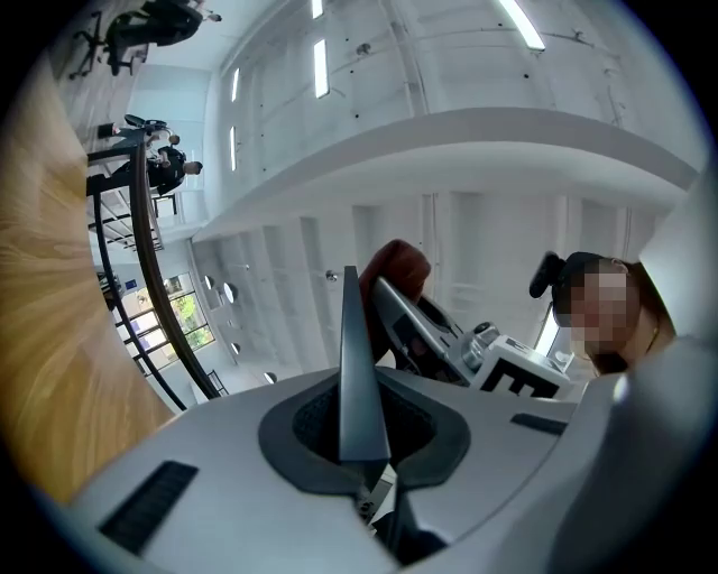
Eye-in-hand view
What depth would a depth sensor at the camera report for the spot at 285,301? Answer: 4.81m
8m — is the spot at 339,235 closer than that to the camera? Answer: yes
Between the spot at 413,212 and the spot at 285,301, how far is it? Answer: 4.16m
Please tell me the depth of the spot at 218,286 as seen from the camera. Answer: 5.85m
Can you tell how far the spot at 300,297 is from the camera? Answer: 4.48m
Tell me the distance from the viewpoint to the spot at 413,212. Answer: 2.33m
